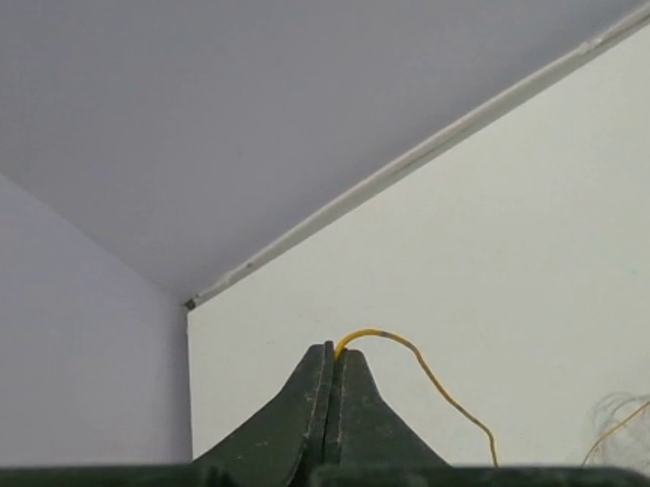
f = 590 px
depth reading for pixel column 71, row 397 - 0.567 metres
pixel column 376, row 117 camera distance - 0.724 metres
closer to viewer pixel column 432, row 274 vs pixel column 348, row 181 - pixel column 432, row 274
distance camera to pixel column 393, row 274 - 0.632 metres
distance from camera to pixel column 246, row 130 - 0.699 metres
